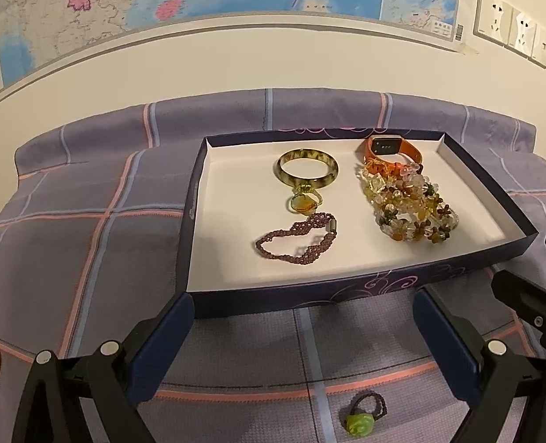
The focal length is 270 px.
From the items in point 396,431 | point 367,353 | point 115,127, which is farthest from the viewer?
point 115,127

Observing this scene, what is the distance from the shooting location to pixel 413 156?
275 millimetres

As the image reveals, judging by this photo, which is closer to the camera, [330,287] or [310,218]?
[330,287]

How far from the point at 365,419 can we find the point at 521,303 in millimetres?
97

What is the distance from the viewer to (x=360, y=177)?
10.27 inches

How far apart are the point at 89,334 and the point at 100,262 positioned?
6.4 centimetres

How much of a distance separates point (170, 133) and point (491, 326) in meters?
0.419

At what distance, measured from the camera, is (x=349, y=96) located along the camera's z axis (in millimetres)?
339

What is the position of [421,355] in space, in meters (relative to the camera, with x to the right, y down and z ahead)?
(0.090, 0.085, 0.135)

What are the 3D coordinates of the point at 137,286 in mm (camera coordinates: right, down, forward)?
(-101, 48, 177)

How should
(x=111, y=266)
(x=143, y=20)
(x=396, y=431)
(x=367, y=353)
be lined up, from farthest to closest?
(x=143, y=20) > (x=111, y=266) > (x=367, y=353) > (x=396, y=431)

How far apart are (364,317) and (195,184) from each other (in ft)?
0.558

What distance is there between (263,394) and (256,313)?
0.171 feet

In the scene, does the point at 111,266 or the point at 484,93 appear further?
the point at 484,93

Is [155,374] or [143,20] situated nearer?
[155,374]

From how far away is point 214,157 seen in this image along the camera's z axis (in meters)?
0.284

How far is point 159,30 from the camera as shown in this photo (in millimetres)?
267

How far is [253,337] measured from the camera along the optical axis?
0.153 meters

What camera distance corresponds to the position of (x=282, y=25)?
0.282 metres

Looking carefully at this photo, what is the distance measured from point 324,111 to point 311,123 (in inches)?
1.02

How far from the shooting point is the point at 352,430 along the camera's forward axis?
104 millimetres

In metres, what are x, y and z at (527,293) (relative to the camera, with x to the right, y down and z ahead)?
(0.121, 0.036, 0.083)

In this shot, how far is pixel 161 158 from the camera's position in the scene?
29.3 centimetres
